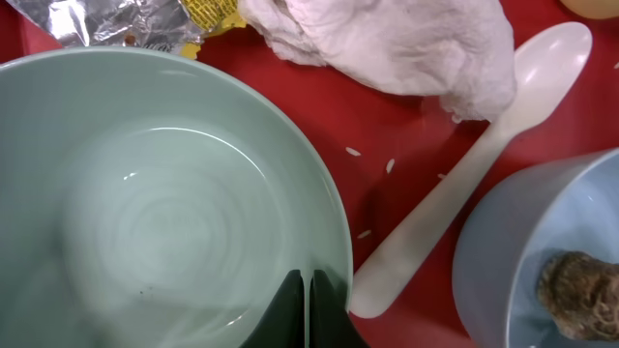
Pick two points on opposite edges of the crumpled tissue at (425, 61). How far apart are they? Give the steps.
Real size ~ 7.6 cm
Endpoints: (291, 61), (513, 61)
Size in the image = 513 - 291 = 222 px
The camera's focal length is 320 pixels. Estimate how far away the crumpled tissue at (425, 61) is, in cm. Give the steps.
Distance = focal length * real size / size in the image = 320 * 7.6 / 222 = 11.0 cm
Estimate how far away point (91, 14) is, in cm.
10.7
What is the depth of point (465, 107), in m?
0.108
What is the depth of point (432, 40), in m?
0.099
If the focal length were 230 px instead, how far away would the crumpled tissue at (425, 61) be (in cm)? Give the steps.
Distance = focal length * real size / size in the image = 230 * 7.6 / 222 = 7.9 cm
